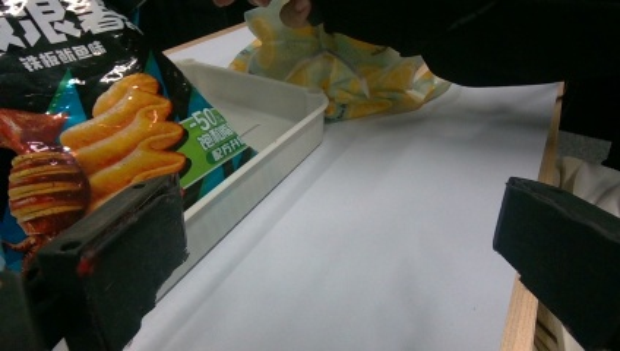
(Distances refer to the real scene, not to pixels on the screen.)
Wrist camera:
Q: The spot at pixel <544, 202> is how far from the spot at pixel <394, 108>?
A: 25.9 cm
Q: Given the spot at pixel <474, 214> and the spot at pixel <573, 170>, return the one closer to the camera.
A: the spot at pixel <474, 214>
Q: For this image, is the tray at pixel <278, 110> less than 22 cm away from the camera?
A: no
